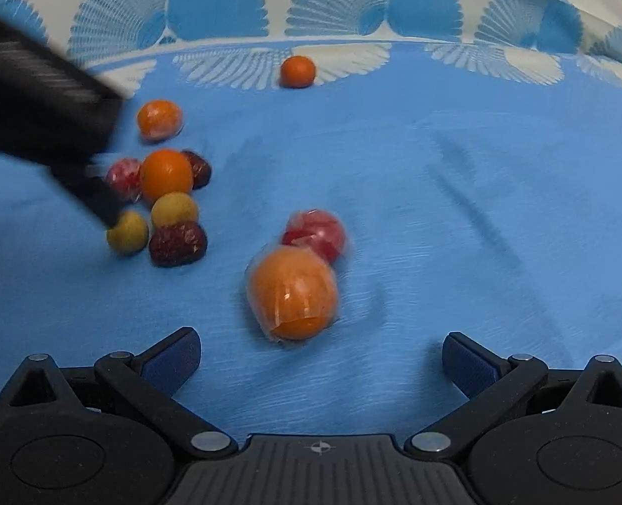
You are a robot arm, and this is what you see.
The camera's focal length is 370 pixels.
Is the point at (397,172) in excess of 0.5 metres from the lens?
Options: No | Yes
No
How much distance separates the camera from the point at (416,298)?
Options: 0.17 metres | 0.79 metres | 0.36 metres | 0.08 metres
0.17 metres
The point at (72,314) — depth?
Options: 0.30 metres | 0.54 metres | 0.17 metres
0.17 metres
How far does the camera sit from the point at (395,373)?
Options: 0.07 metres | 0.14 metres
0.14 metres
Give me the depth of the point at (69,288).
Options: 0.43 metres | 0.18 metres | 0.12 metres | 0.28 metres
0.18 metres
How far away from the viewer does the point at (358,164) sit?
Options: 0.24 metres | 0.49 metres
0.24 metres
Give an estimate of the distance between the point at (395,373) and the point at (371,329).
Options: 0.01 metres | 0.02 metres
0.02 metres
